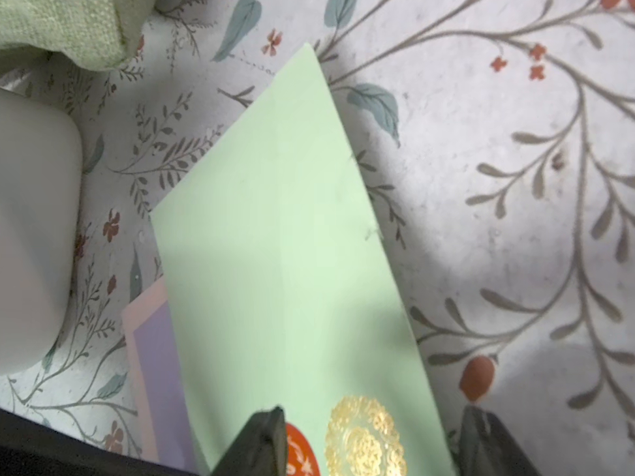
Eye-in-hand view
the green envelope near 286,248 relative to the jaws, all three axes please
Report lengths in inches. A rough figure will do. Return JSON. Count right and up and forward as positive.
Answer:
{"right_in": -1, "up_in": 0, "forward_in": 2}
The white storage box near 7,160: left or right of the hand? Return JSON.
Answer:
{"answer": "left"}
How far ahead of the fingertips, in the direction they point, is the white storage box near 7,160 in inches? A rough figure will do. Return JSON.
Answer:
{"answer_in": 6}
